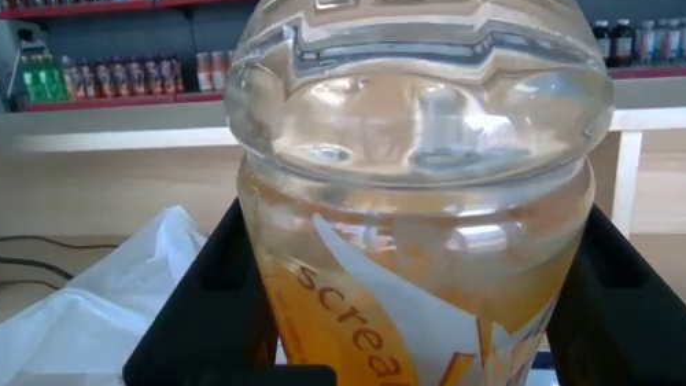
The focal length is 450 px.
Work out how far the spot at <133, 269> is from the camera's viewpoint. 1.2 feet
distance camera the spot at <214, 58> 6.1 feet
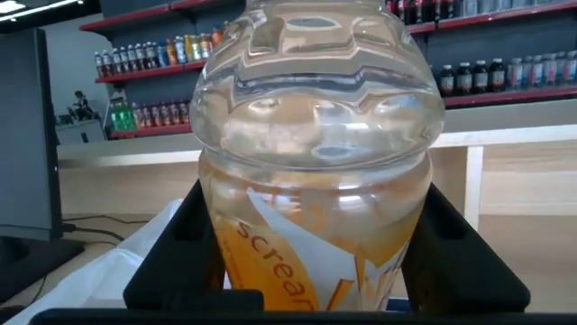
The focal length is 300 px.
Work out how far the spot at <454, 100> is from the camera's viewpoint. 5.4 feet
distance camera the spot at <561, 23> 5.1 feet
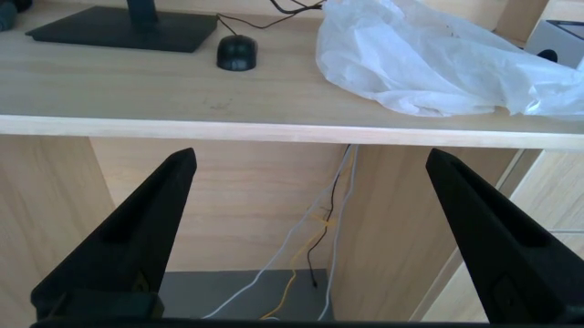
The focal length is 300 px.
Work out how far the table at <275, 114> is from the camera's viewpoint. 0.9 feet
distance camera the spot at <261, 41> 1.6 feet
